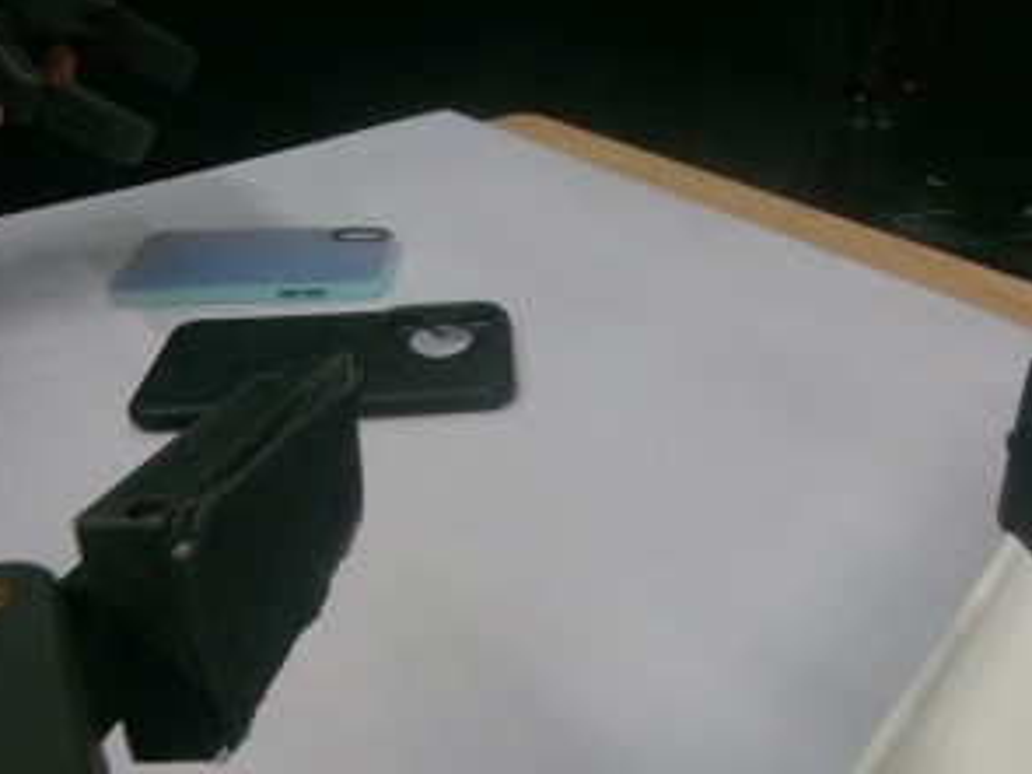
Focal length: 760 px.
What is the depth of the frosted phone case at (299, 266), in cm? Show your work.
True size ≈ 15.0 cm
Opposite edges: (127, 266), (393, 266)
Apparent size = 393 - 127 = 266 px
Distance from the camera = focal length * true size / apparent size = 760 * 15.0 / 266 = 42.9 cm
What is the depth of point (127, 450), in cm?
31.2
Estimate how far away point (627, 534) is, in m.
0.281
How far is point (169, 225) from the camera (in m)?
0.487
